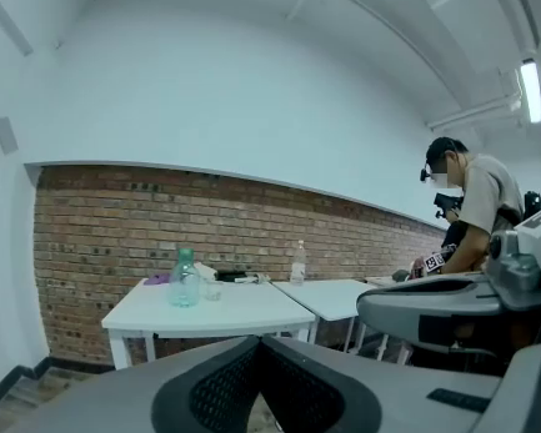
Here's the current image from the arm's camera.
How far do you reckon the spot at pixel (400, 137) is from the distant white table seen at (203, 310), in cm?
Around 238.5 centimeters.
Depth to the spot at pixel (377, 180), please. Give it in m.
The camera is 1.592 meters from the spot at pixel (377, 180).
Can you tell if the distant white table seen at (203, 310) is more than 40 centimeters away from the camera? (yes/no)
Yes.
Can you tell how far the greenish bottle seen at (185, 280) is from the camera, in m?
Estimated at 0.663 meters.
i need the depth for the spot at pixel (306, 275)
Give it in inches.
Around 54.8 inches.
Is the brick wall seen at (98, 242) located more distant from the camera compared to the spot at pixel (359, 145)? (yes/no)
No.
